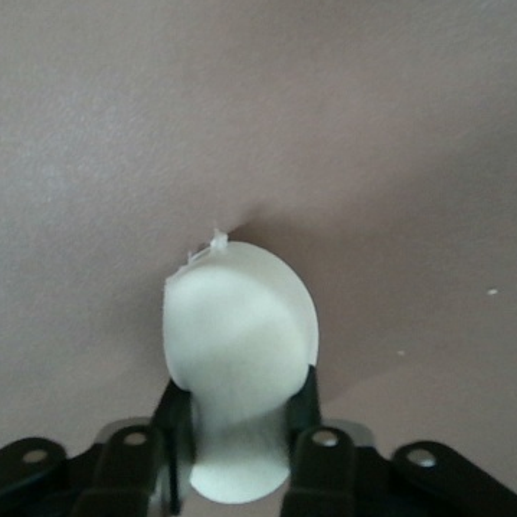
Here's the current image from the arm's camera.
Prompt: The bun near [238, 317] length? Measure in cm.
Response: My estimate is 6.8 cm.

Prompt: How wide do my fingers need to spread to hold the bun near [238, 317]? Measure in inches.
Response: 1.5 in or so.

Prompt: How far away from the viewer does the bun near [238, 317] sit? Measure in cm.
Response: About 13.9 cm.

